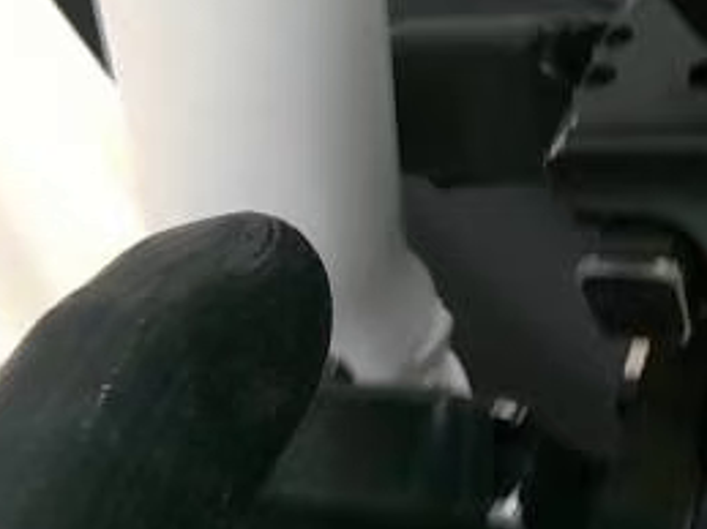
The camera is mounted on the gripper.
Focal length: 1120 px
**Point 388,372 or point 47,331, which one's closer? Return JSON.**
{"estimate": "point 47,331"}

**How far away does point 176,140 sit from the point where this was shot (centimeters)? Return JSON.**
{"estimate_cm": 16}

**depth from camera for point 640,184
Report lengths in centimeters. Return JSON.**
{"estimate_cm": 12}

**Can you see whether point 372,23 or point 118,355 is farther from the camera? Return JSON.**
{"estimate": "point 372,23"}

